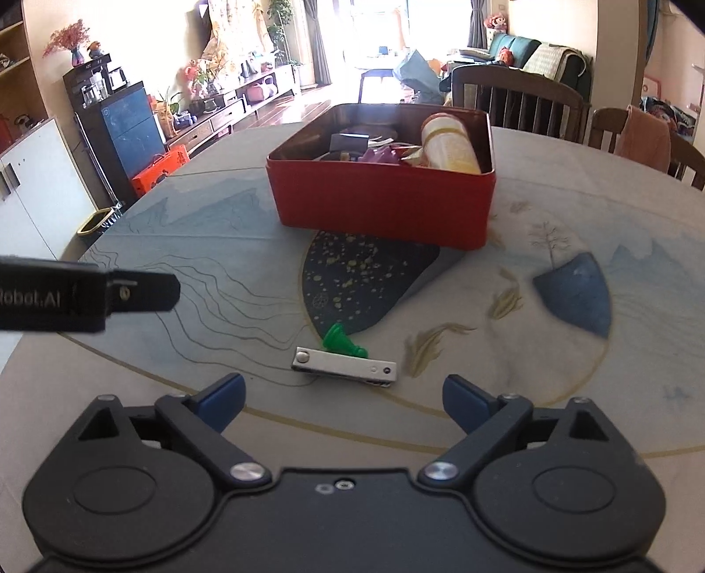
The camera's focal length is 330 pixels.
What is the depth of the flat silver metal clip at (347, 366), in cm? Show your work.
Physical size ~ 5.8 cm
Opposite edges: (293, 358), (396, 375)
Size in the image = sqrt((396 - 293)**2 + (375 - 358)**2) = 104 px
Distance = focal length * physical size / size in the image = 330 * 5.8 / 104 = 18.4 cm
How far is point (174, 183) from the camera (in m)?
0.409
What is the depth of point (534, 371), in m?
0.167
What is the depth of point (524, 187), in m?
0.301
